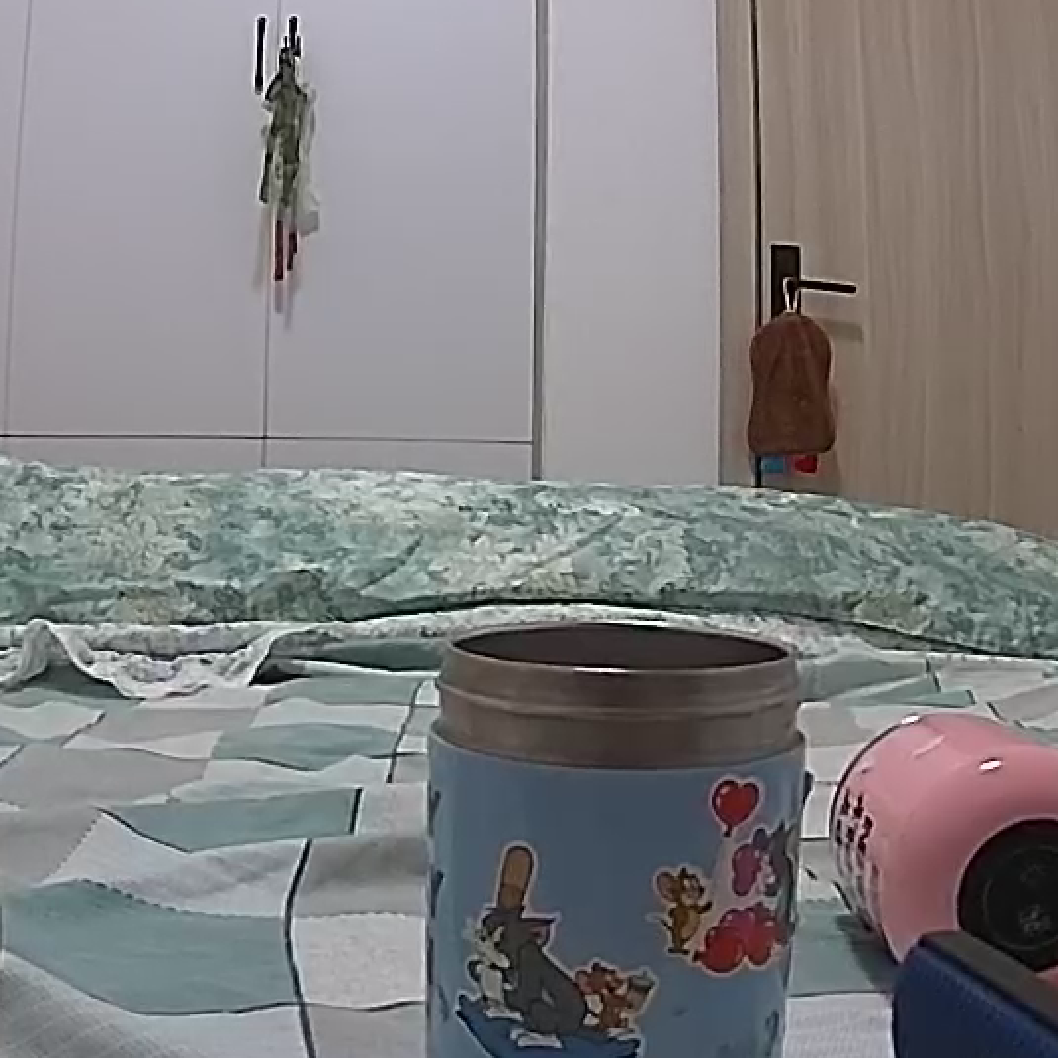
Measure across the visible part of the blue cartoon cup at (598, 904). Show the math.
Real span ≈ 7.8 cm
Edge pixels: (426, 901), (796, 909)
Apparent span = sqrt((796 - 426)^2 + (909 - 901)^2) = 370 px
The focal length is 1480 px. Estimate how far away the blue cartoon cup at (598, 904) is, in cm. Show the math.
Depth = focal length * real span / apparent span = 1480 * 7.8 / 370 = 31.2 cm
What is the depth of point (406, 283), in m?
2.37
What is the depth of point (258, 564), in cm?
120.0
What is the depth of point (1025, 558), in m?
1.29
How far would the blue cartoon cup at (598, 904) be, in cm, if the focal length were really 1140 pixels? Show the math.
Depth = focal length * real span / apparent span = 1140 * 7.8 / 370 = 24.0 cm
